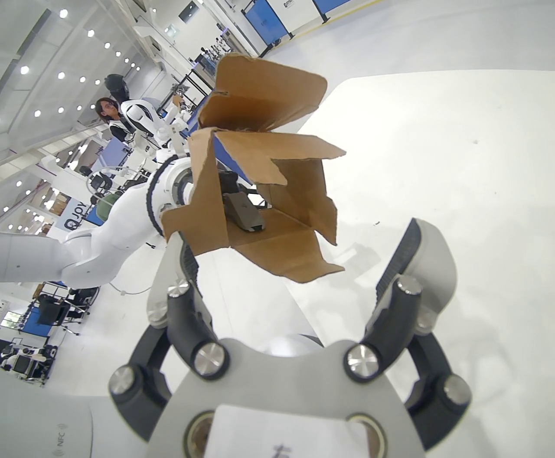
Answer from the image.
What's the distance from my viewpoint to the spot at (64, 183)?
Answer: roughly 13.8ft
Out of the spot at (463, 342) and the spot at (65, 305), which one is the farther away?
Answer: the spot at (65, 305)
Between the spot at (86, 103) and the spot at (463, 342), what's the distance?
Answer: roughly 25.2ft
